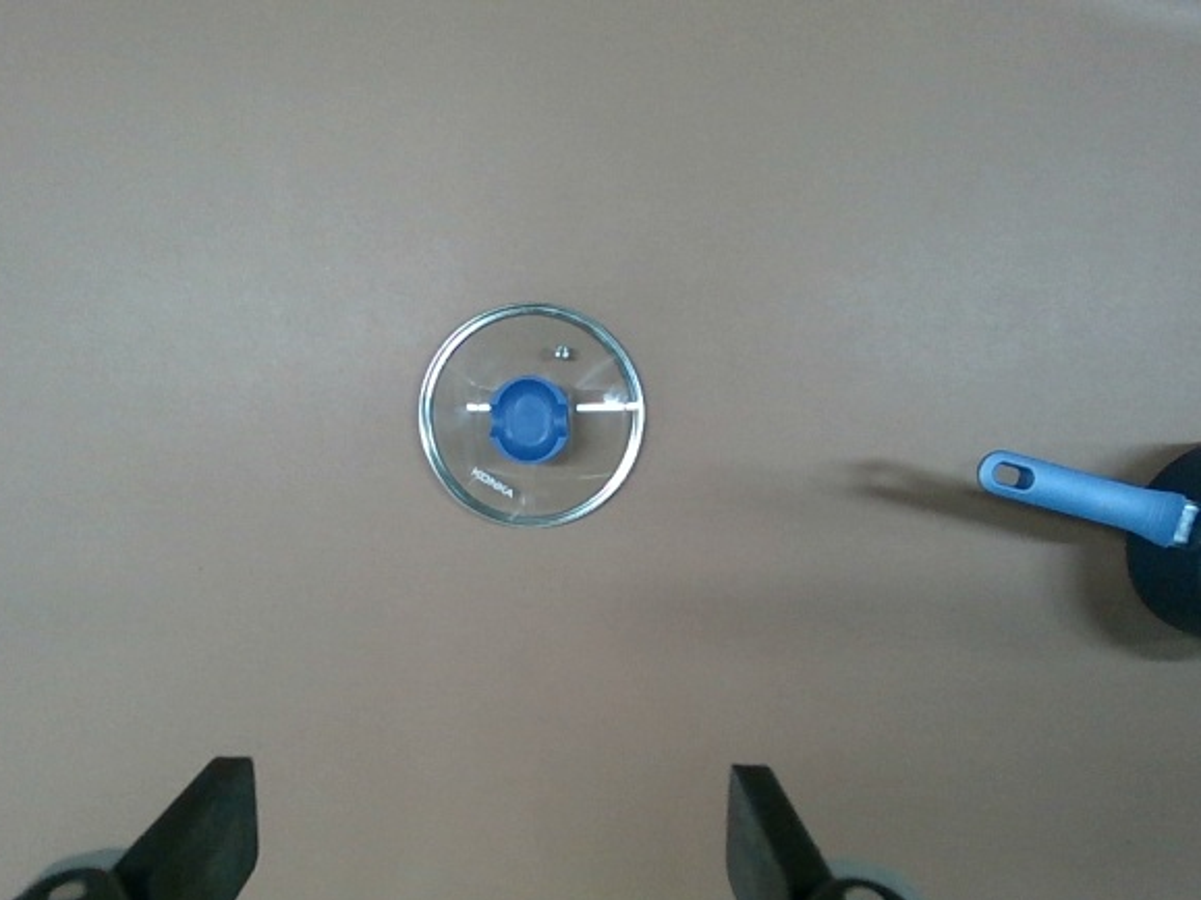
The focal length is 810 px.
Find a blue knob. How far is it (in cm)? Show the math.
Location: (529, 409)
Edge pixels: (529, 376), (529, 463)
Apparent size = 463 − 376 = 87 px
Physical size ≈ 6.1 cm
Depth = focal length × physical size / apparent size = 810 × 6.1 / 87 = 56.8 cm
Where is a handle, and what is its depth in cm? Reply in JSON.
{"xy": [1162, 517], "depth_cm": 54.6}
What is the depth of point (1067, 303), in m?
0.611
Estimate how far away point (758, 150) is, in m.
0.598
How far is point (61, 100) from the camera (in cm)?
59.7
